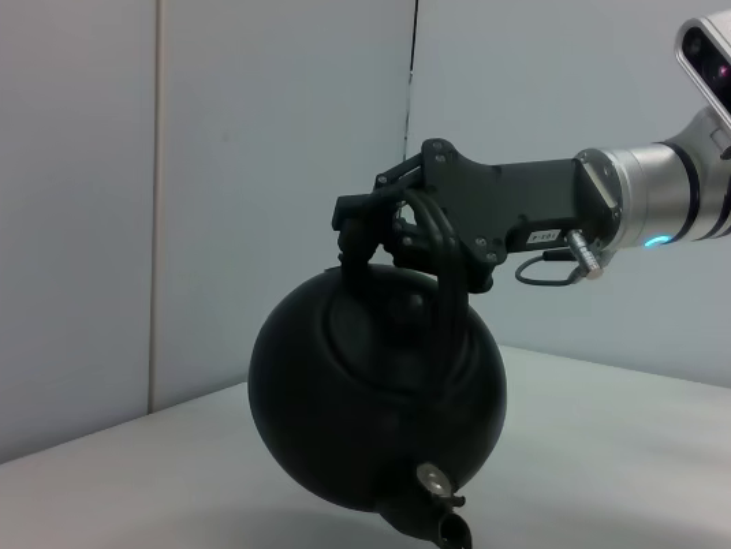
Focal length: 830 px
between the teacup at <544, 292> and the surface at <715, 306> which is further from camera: teacup not visible
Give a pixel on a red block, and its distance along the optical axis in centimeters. can't see any red block
Looking at this photo, what's the depth of the teapot at <377, 391>? In centimeters, please. 35.7 centimetres
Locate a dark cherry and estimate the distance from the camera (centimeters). dark cherry not visible
am i right that the surface at <196, 90> is further from camera than the blue-green indicator light
True or false? true
Find a handle. Give the pixel, then the depth in centimeters. <450, 268>, 36.4 centimetres
